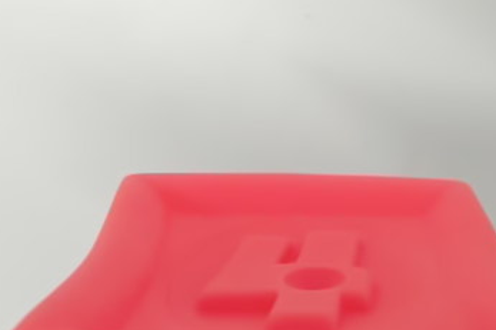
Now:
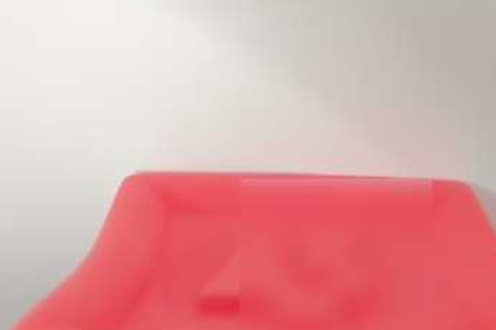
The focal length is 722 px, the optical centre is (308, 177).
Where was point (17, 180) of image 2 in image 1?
[29, 1]
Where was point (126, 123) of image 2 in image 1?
out of view
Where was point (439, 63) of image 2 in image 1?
out of view
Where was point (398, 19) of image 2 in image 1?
out of view
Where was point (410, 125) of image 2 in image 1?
out of view
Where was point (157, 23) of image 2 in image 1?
out of view
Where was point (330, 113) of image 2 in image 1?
out of view
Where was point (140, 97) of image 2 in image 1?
out of view
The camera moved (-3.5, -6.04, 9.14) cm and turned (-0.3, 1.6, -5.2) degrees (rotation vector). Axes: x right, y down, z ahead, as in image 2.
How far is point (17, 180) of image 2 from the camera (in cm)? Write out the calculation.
In image 1: (29, 1)
Lens distortion: small
Without the rotation = (29, 1) rotated by (0.3, -1.6, 5.2) degrees = (23, -31)
Shift in y = -31 - 180 = -211 px
Pixels from centre = -31 - 177 = -208 px
Depth = (focal length * move down - pixels from centre * move ahead) / shift = (722 * (-6.04) - (-208) * 9.14) / (-211) = (-4360.88 - (-1901.12)) / (-211) = -2459.76 / (-211) = 11.7 cm
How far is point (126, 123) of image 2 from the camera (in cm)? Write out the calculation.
In image 1: out of view, so can't triangulate
Depth: about 11.5 cm
